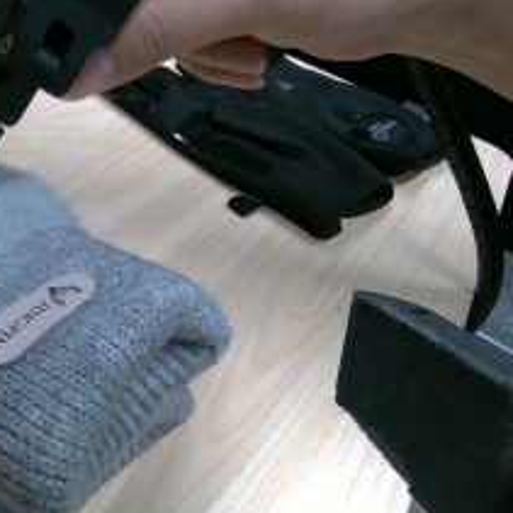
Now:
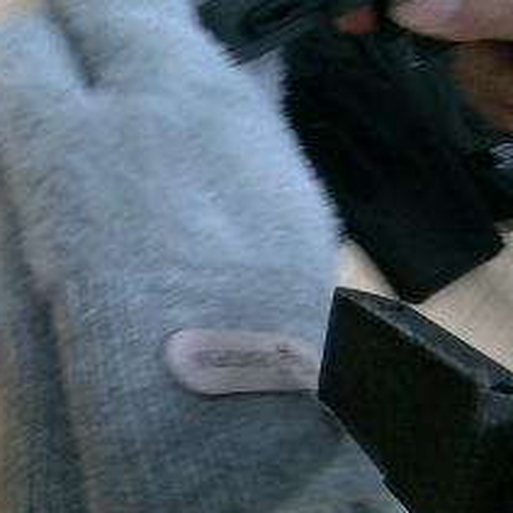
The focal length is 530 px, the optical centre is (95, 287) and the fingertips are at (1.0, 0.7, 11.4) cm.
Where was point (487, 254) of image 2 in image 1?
[374, 189]
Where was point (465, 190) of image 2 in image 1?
[348, 155]
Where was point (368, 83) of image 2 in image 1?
[249, 105]
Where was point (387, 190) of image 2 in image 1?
[281, 165]
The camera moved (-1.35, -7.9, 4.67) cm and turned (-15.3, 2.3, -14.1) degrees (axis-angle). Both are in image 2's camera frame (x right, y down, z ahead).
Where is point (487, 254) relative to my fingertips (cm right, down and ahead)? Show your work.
Same point in image 1: (374, 189)
Lens distortion: small
With the camera's turn undone = (374, 189) rotated by (15.3, -2.3, 14.1) degrees = (400, 112)
Shift in y = 112 - 254 = -142 px
Pixels from centre = 112 - 287 = -175 px
Depth = (focal length · move down - pixels from centre · move ahead) / shift = (530 · (-7.9) - (-175) · 4.67) / (-142) = (-4187 - (-817.25)) / (-142) = -3369.75 / (-142) = 23.7 cm
Right of the camera ≈ 17.7 cm
Down from the camera ≈ -1.5 cm
Offset = (right, down, depth) - fingertips = (17.7, -1.5, 23.7) - (1.0, 0.7, 11.4) = (16.7, -2.2, 12.3) cm
Between the fingers? no
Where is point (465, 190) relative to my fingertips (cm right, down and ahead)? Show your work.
Same point in image 1: (348, 155)
Lens distortion: small
With the camera's turn undone = (348, 155) rotated by (15.3, -2.3, 14.1) degrees = (388, 68)
Shift in y = 68 - 190 = -122 px
Pixels from centre = 68 - 287 = -219 px
Depth = (focal length · move down - pixels from centre · move ahead) / shift = (530 · (-7.9) - (-219) · 4.67) / (-122) = (-4187 - (-1022.73)) / (-122) = -3164.27 / (-122) = 25.9 cm
Right of the camera ≈ 18.3 cm
Down from the camera ≈ -4.8 cm
Offset = (right, down, depth) - fingertips = (18.3, -4.8, 25.9) - (1.0, 0.7, 11.4) = (17.3, -5.5, 14.5) cm
Between the fingers? no
